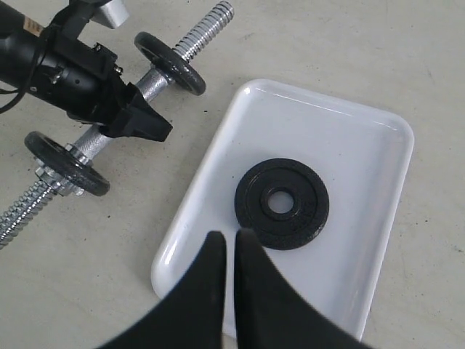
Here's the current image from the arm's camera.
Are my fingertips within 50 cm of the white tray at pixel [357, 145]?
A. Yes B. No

A.

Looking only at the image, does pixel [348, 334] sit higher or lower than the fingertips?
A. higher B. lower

B.

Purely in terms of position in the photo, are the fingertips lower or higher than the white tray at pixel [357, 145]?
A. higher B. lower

B.

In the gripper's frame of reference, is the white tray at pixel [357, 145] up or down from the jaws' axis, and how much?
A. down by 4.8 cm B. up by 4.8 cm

A.

